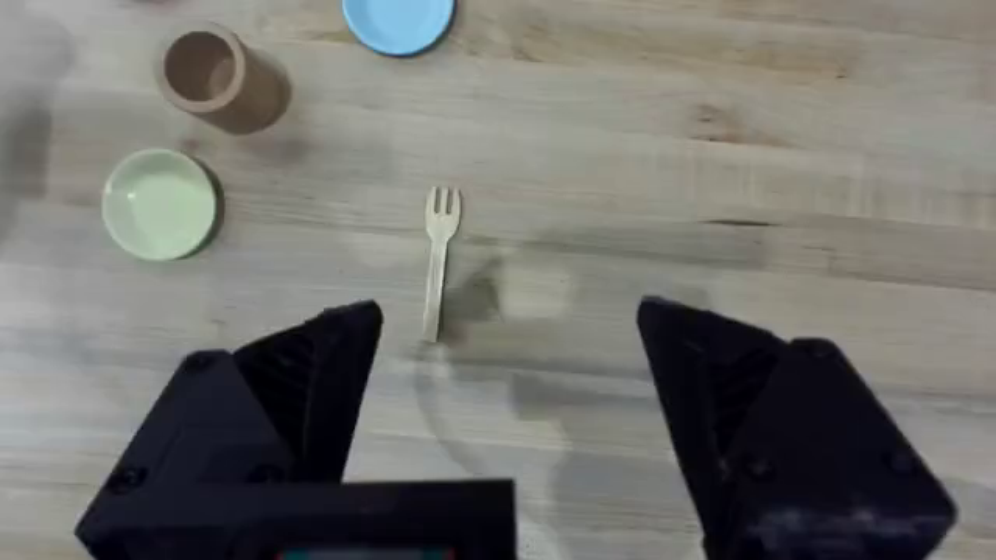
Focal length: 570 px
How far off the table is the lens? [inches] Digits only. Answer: 16.3
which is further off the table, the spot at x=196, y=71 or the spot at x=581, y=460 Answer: spot at x=196, y=71
